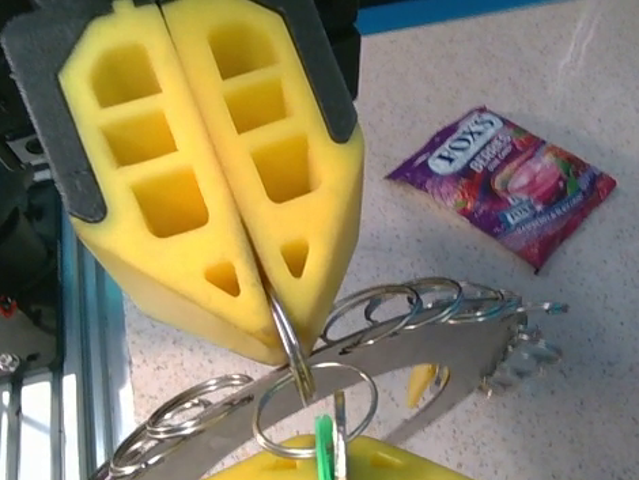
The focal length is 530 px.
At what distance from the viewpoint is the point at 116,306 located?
436 millimetres

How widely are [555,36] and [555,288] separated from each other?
373mm

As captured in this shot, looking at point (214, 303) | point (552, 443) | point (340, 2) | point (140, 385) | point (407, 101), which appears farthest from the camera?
point (407, 101)

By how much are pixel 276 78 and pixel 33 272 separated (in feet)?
1.30

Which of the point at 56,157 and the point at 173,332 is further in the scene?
the point at 173,332

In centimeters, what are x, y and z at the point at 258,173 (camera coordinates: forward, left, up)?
(9.5, 1.1, 1.2)

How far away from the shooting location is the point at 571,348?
402 millimetres

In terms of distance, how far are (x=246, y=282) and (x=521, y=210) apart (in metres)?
0.41

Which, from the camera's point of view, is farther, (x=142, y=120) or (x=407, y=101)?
(x=407, y=101)

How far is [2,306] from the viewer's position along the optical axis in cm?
41.5

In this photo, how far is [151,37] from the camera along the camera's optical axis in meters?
0.09

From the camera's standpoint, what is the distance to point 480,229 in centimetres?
46.8

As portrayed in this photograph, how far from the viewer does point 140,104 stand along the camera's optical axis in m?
0.09

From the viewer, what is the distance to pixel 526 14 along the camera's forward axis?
0.68m

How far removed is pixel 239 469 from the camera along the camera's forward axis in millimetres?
76

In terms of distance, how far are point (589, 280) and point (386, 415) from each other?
0.690 ft

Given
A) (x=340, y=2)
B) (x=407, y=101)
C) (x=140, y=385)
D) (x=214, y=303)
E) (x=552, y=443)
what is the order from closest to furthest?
(x=214, y=303)
(x=340, y=2)
(x=552, y=443)
(x=140, y=385)
(x=407, y=101)

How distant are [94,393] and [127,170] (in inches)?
13.98

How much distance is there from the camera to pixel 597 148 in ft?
1.75

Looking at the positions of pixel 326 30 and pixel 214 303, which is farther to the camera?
pixel 326 30

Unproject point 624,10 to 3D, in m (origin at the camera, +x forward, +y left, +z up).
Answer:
(0.684, -0.391, 0.294)

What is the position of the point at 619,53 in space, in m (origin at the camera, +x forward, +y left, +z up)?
(0.628, -0.354, 0.220)

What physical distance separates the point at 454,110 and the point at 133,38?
0.52 meters
